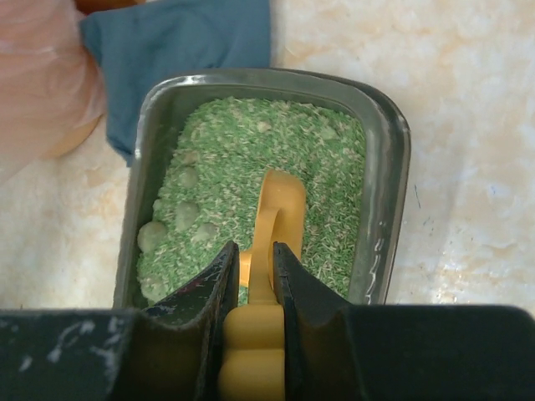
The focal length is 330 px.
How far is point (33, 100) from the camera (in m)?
0.339
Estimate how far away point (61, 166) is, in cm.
47.5
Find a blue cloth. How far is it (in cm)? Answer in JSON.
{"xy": [142, 45], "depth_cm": 37.8}
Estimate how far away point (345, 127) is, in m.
0.321
